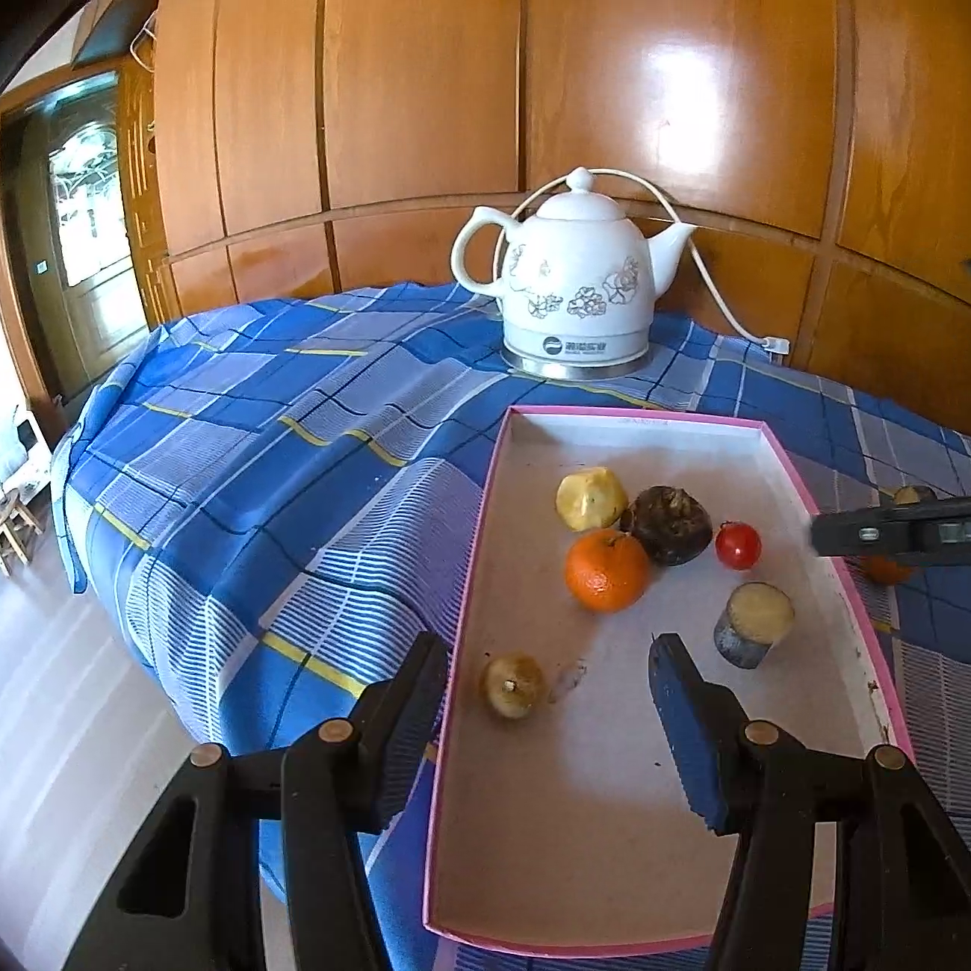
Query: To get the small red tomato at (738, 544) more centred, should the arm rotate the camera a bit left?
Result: no
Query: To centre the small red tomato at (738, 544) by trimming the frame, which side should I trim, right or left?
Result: left
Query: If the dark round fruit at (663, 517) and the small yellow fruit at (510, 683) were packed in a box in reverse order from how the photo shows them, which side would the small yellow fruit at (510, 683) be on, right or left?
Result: right
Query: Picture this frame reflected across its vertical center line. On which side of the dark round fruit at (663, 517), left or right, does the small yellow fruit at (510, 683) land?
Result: right
